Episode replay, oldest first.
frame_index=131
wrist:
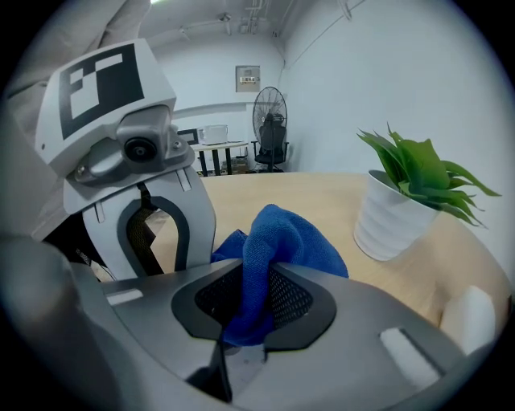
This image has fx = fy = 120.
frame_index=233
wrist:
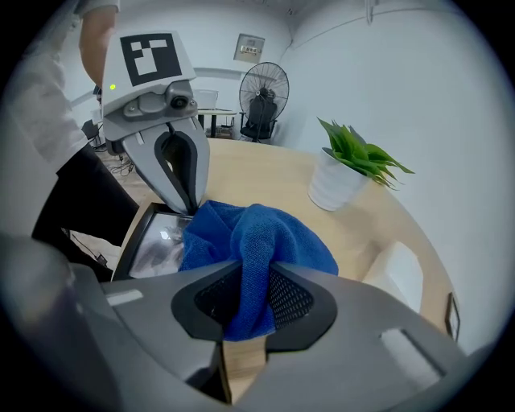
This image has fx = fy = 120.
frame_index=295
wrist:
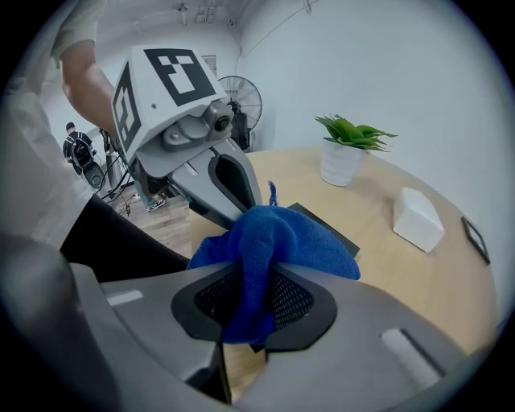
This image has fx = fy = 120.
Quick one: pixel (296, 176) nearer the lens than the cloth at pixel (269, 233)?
no
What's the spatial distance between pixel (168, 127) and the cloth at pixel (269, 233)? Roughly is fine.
about 12 cm
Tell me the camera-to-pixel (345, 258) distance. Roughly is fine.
about 10 cm
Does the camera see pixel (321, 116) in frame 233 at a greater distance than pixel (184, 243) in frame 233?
yes
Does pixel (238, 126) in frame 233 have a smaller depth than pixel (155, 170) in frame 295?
no
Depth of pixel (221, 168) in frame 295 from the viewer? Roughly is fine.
about 14 cm
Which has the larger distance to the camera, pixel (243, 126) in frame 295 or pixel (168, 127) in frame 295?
pixel (243, 126) in frame 295
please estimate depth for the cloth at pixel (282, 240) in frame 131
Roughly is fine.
about 10 cm
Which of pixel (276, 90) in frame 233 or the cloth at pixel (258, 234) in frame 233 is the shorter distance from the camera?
the cloth at pixel (258, 234) in frame 233
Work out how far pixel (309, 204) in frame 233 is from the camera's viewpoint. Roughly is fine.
about 23 cm
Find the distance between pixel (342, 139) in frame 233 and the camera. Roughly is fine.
about 15 cm
